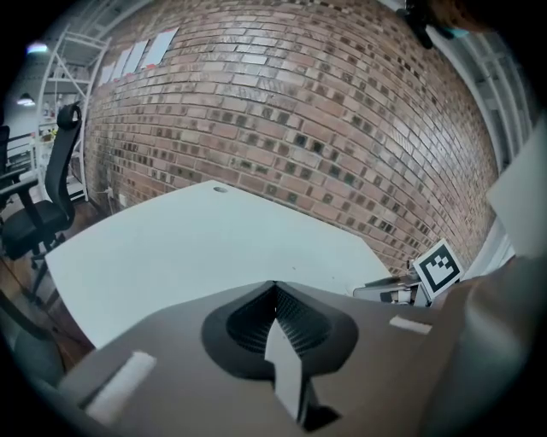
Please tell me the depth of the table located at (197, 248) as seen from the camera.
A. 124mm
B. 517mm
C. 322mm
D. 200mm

D

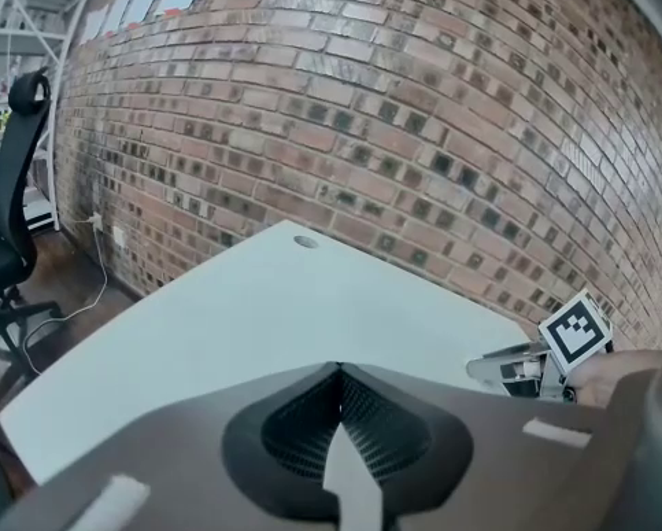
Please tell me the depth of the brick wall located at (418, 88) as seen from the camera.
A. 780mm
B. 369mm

B

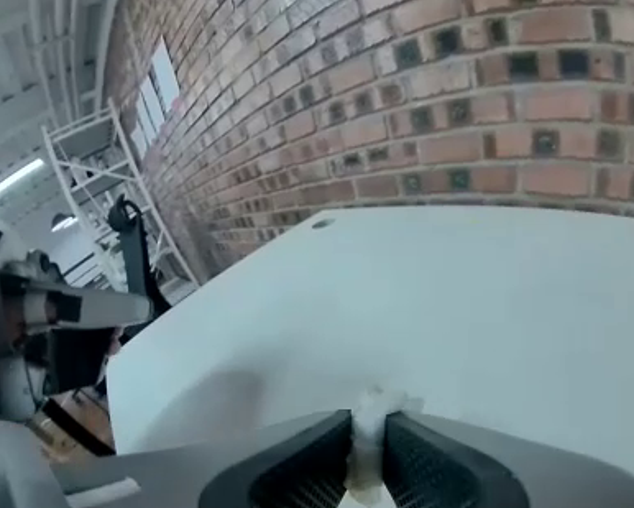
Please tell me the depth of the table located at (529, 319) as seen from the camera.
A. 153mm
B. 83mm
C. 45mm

A

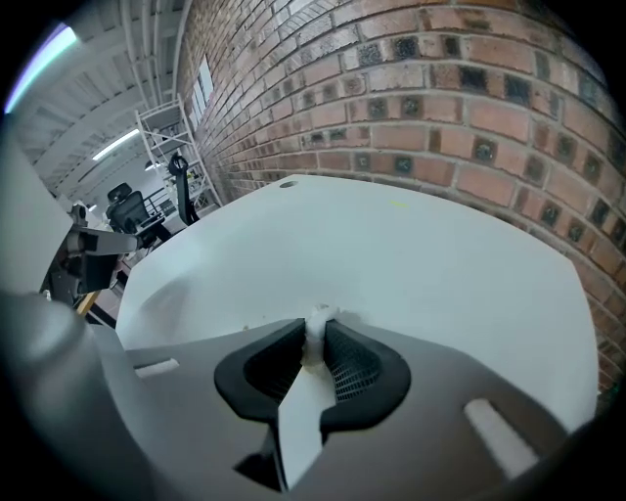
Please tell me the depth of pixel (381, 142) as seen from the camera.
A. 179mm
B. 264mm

B

